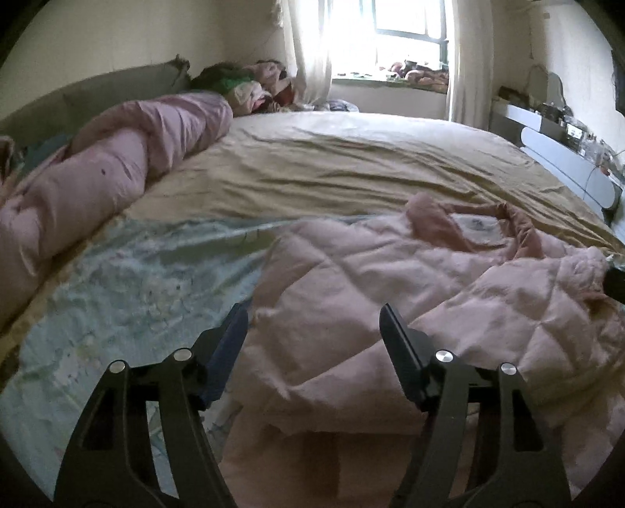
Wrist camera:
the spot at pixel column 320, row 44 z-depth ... 160.7 centimetres.
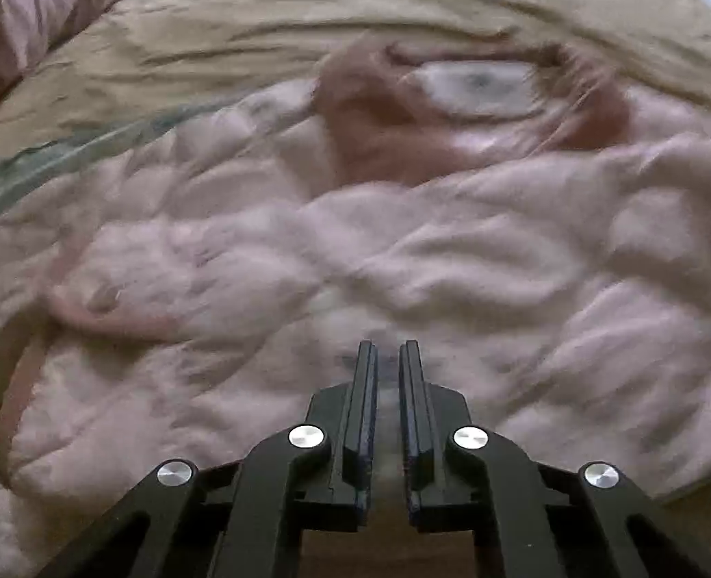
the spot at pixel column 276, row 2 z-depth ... 51.3 centimetres.
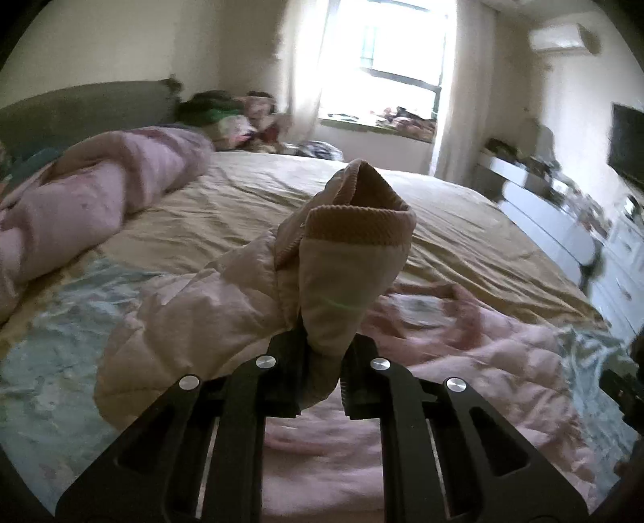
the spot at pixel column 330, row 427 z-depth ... 19.1 centimetres.
